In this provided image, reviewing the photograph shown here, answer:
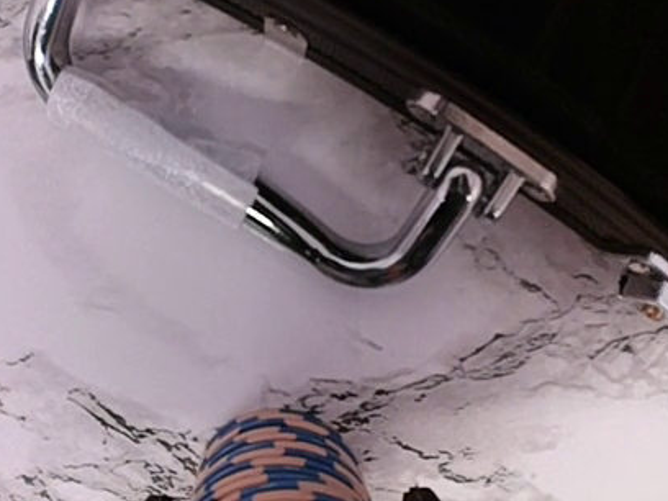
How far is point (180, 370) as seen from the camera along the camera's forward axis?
0.127 meters

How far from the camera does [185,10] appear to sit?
0.125 m

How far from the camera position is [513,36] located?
125 millimetres

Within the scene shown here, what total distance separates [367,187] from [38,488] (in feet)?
0.374

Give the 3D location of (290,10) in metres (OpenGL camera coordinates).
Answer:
(-0.008, 0.045, -0.100)

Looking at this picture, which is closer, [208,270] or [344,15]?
[344,15]

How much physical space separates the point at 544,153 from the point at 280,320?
0.068 meters

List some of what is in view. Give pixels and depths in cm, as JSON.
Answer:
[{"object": "case handle", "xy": [202, 179], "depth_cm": 11.1}]

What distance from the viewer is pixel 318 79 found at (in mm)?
128

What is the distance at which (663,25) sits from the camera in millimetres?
118

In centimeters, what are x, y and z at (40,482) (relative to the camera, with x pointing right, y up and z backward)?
(-7.5, -6.1, -12.4)

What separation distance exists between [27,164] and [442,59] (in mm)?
98

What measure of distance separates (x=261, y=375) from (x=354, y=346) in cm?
2.3

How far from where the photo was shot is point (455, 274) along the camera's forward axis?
13.3 centimetres

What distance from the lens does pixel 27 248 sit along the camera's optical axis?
0.402ft

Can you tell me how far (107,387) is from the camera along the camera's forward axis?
0.126 meters

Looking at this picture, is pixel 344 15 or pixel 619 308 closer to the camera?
pixel 344 15

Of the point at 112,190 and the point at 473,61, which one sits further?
the point at 112,190
